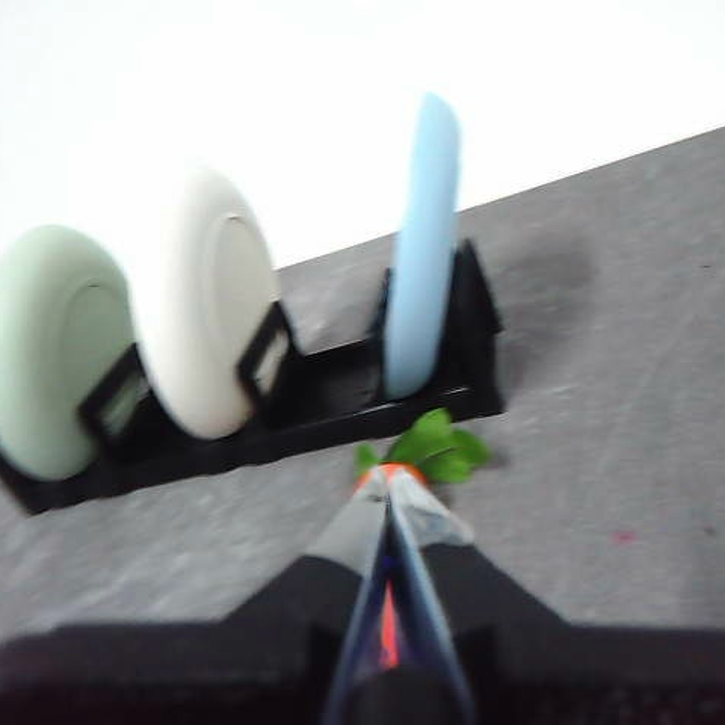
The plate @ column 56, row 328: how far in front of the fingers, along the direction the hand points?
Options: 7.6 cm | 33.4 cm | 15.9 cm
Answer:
33.4 cm
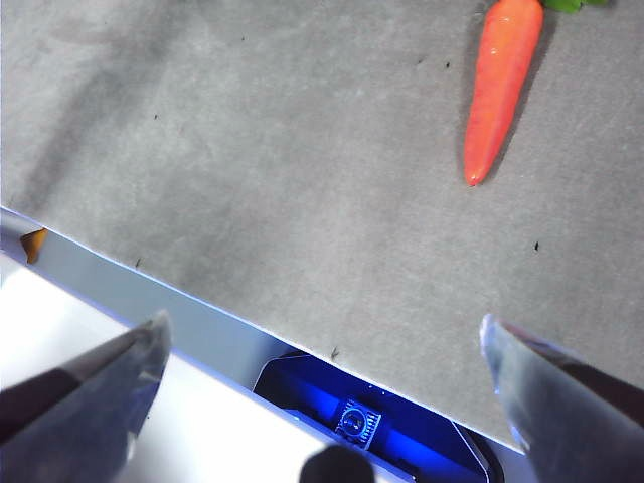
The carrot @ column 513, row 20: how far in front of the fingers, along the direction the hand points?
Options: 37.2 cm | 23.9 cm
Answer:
23.9 cm
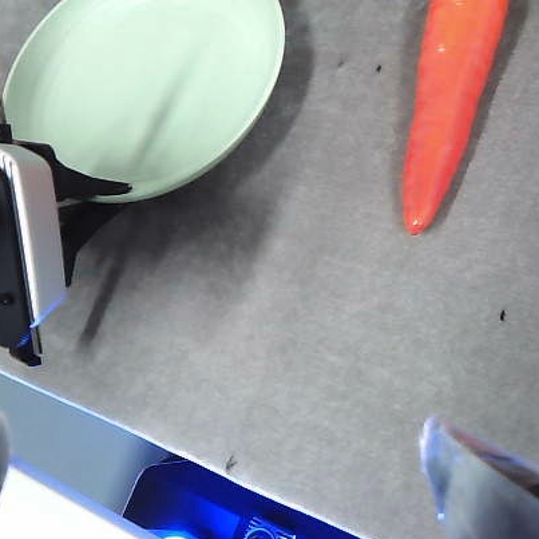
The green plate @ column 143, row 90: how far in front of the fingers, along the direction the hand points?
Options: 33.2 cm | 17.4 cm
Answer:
33.2 cm
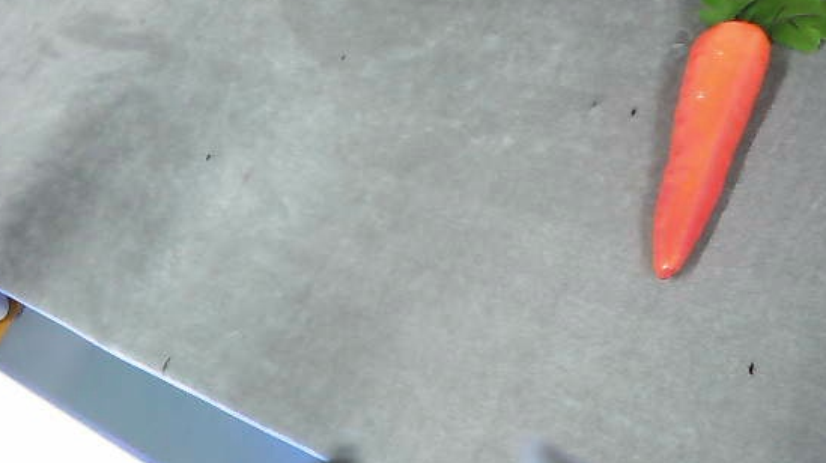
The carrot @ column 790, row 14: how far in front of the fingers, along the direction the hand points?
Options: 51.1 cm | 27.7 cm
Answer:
27.7 cm
